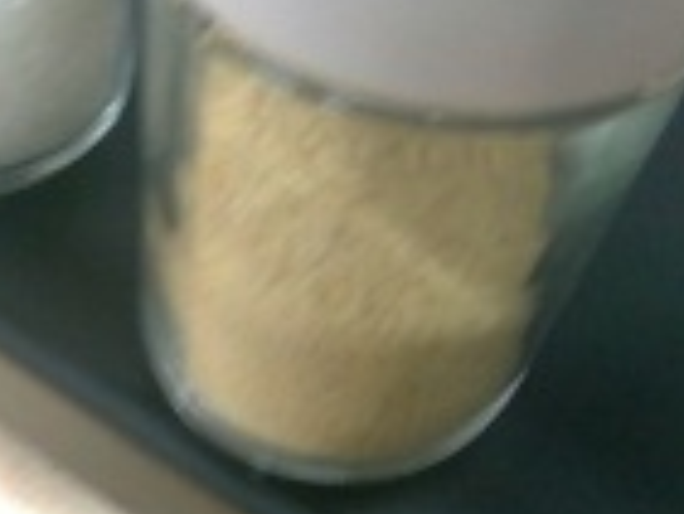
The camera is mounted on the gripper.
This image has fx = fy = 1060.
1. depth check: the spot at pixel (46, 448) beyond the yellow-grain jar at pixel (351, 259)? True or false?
true
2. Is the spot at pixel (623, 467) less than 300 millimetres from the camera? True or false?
true
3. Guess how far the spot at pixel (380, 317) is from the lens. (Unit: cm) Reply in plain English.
Relative to the camera, the spot at pixel (380, 317) sits at a depth of 15 centimetres.
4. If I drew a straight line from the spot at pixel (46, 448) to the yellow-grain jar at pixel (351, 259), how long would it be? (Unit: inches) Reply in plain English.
Taking depth into account, the spot at pixel (46, 448) and the yellow-grain jar at pixel (351, 259) are 3 inches apart.
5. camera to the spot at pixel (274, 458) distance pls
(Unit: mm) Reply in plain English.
From the lens, the spot at pixel (274, 458) is about 178 millimetres away.
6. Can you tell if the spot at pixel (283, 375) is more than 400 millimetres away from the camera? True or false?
false
